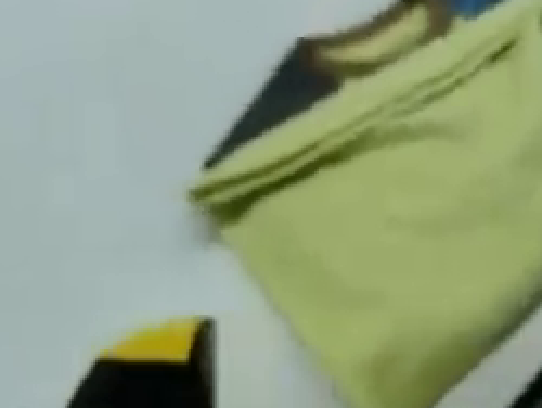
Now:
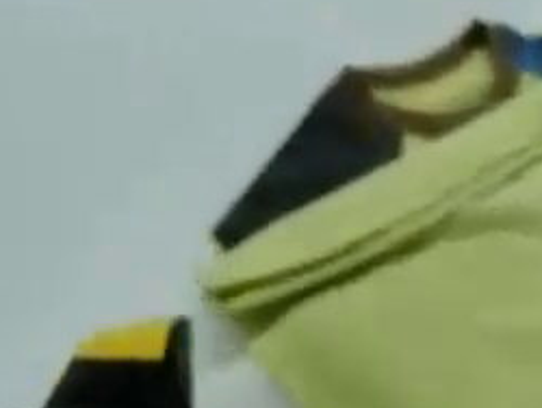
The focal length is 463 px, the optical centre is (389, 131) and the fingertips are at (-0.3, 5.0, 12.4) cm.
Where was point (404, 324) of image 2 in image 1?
[331, 210]
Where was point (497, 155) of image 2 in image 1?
[416, 83]
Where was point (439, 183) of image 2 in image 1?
[358, 108]
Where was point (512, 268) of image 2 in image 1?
[429, 167]
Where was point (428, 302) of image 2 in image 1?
[351, 194]
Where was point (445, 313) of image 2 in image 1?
[365, 201]
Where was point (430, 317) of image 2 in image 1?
[352, 205]
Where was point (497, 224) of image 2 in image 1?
[415, 135]
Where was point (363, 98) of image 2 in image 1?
[311, 58]
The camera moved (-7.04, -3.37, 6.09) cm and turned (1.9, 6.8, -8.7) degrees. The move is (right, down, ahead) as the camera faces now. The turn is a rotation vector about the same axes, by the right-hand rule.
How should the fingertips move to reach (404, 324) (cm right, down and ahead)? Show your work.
In image 1: (331, 210)
Lens distortion: significant, but it mostly cancels in the depth
With the camera's turn undone = (331, 210) rotated by (-1.9, -6.8, 8.7) degrees = (261, 214)
Shift in x = 261 - 404 = -143 px
Pixels from centre = 261 - 389 = -128 px
Depth = (focal length × move right - pixels from centre × move ahead) / shift = (463 × (-7.04) - (-128) × 6.09) / (-143) = (-3259.52 - (-779.52)) / (-143) = -2480 / (-143) = 17.3 cm
Right of the camera ≈ 0.6 cm
Down from the camera ≈ 7.7 cm
From the fingertips = (right, down, depth) - fingertips = (0.6, 7.7, 17.3) - (-0.3, 5.0, 12.4) = (0.9, 2.7, 4.9) cm
Between the fingers? no
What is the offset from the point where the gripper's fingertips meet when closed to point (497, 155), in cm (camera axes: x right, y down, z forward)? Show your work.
In image 1: (416, 83)
Lens distortion: small
With the camera's turn undone = (416, 83) rotated by (-1.9, -6.8, 8.7) degrees = (367, 99)
Shift in x = 367 - 497 = -130 px
Pixels from centre = 367 - 389 = -22 px
Depth = (focal length × move right - pixels from centre × move ahead) / shift = (463 × (-7.04) - (-22) × 6.09) / (-130) = (-3259.52 - (-133.98)) / (-130) = -3125.54 / (-130) = 24.0 cm
Right of the camera = (x - centre x) × depth / focal length = (497 - 389) × 24.0 / 463 = 5.6 cm
Down from the camera = (y - centre y) × depth / focal length = (155 - 131) × 24.0 / 463 = 1.2 cm
From the fingertips = (right, down, depth) - fingertips = (5.6, 1.2, 24.0) - (-0.3, 5.0, 12.4) = (5.9, -3.8, 11.6) cm
Between the fingers? no
